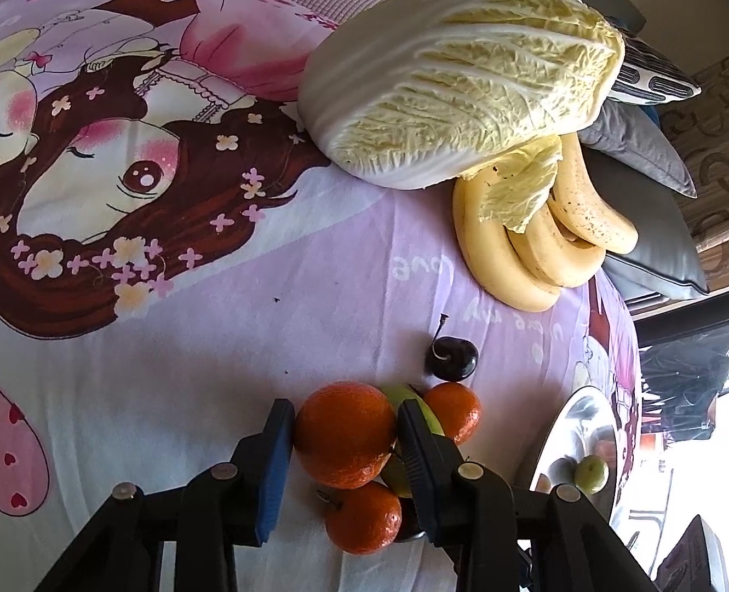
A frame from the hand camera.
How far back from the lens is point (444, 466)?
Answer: In this image, the depth of point (444, 466) is roughly 8.4 cm.
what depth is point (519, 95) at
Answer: Looking through the camera, point (519, 95) is about 10.8 cm away.
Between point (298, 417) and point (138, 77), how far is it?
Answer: The vector from point (138, 77) to point (298, 417) has a length of 21.1 cm.
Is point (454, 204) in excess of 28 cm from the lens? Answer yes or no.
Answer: no
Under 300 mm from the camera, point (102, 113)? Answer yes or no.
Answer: yes
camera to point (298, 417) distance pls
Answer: The range from the camera to point (298, 417) is 11.7 cm.
